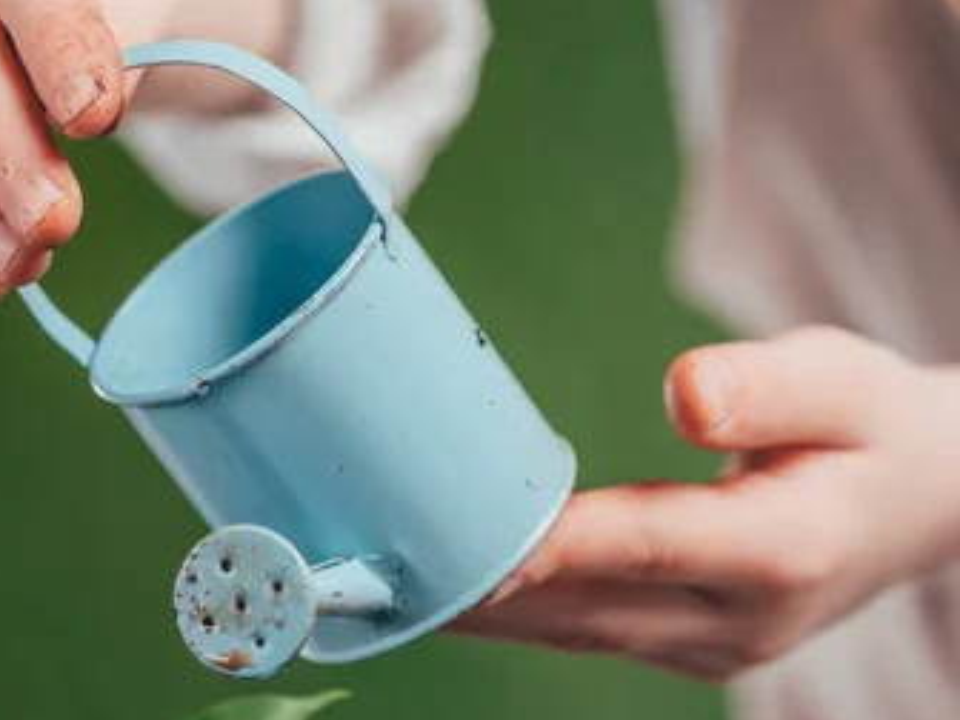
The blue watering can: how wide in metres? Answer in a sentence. I'd estimate 0.053 metres.
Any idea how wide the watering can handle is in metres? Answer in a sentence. I'd say 0.054 metres.
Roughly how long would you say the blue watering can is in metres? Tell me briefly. Looks like 0.099 metres.
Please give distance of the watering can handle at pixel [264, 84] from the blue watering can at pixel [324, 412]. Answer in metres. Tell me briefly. roughly 0.050 metres
